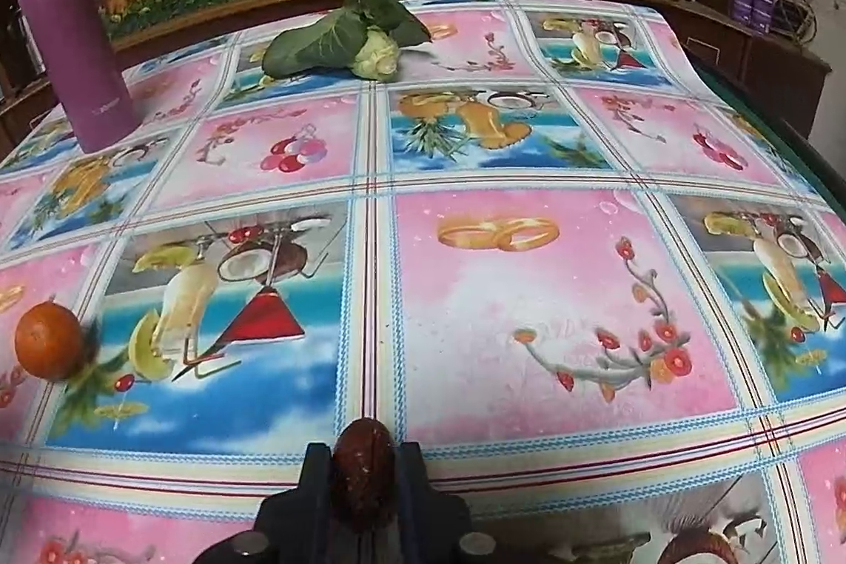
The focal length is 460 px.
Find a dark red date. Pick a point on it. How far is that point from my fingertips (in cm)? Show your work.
Where the fingertips would meet: at (362, 469), depth ≈ 12.9 cm
Dark red date: at (360, 482), depth ≈ 11.4 cm
Forward = object depth − fingertip depth = 11.4 − 12.9 = -1.5 cm
Right of the fingertips ≈ -0.1 cm
Down from the fingertips ≈ -0.1 cm
Total distance = √(forward² + right² + down²) = √((-1.5)² + (-0.1)² + (-0.1)²) = 1.5 cm
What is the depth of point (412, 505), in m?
0.090
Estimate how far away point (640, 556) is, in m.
0.102
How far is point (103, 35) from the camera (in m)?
0.281
